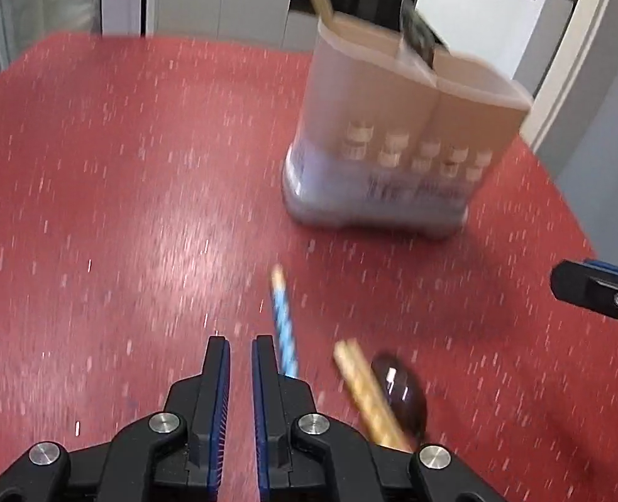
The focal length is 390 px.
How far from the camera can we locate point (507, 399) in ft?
0.750

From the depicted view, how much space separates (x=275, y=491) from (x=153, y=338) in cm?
15.8

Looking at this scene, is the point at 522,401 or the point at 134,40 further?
the point at 134,40

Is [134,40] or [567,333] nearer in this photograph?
[567,333]

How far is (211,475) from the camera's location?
0.063 metres

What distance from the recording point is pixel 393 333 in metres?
0.242

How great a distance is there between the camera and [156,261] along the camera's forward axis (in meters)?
0.232

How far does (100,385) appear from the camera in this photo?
6.76 inches

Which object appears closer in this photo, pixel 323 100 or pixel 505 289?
pixel 323 100

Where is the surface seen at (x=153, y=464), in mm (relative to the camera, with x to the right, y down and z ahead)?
(-27, 39, 59)

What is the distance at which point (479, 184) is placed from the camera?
279 mm

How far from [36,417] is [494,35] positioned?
0.895 metres

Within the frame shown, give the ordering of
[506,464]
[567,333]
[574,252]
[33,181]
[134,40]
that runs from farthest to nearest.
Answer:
[134,40]
[574,252]
[567,333]
[33,181]
[506,464]

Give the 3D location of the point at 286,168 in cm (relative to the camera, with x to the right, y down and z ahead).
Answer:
(-1.6, -6.3, 29.1)

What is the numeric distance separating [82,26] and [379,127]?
2.468 ft

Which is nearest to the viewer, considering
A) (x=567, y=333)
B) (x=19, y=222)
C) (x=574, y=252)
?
(x=19, y=222)

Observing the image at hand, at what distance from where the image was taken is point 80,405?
0.529 ft

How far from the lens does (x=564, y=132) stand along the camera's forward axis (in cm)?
48.3

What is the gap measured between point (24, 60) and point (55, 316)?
43.1cm

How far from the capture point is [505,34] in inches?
23.73

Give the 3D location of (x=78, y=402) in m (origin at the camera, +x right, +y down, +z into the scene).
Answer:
(-0.115, 0.079, 0.162)

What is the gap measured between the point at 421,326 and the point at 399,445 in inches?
3.46

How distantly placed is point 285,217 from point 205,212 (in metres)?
0.058
